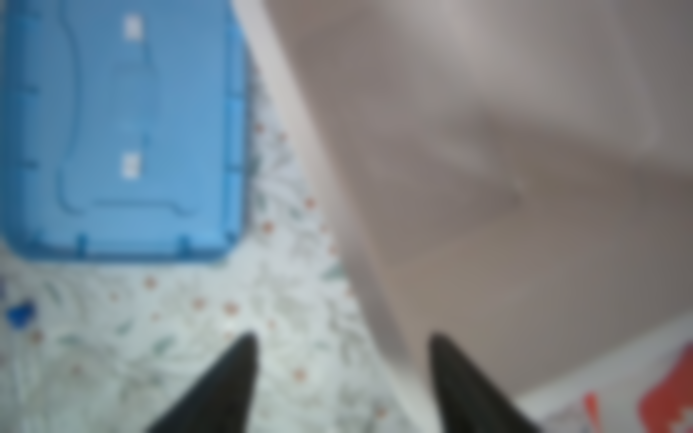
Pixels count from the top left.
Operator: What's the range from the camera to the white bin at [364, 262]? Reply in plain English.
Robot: Looks like 10.3 cm.
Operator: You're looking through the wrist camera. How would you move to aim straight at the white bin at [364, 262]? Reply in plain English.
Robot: About 1.0 cm to the right and 2.3 cm up.
